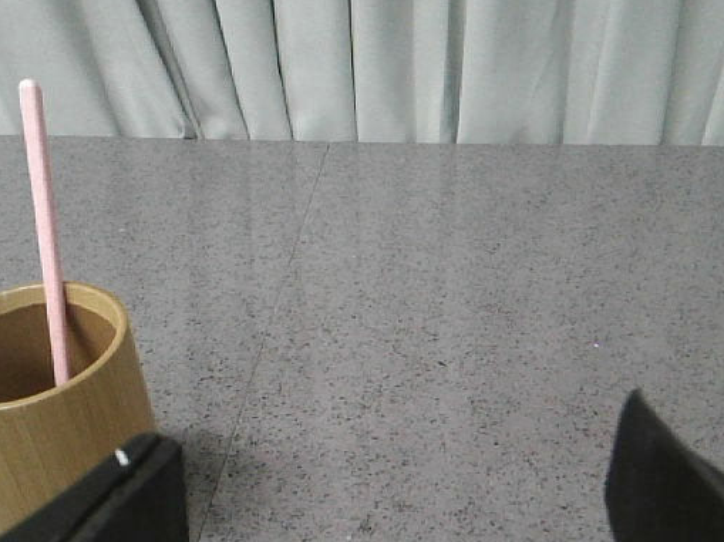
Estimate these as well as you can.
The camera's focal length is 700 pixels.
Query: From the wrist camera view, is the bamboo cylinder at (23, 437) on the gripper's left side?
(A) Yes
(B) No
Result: A
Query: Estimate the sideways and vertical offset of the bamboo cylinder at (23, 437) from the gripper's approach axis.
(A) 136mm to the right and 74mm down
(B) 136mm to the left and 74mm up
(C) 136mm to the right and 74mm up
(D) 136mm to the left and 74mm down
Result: D
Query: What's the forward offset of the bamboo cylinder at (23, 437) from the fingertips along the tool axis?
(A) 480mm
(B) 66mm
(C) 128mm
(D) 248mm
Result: C
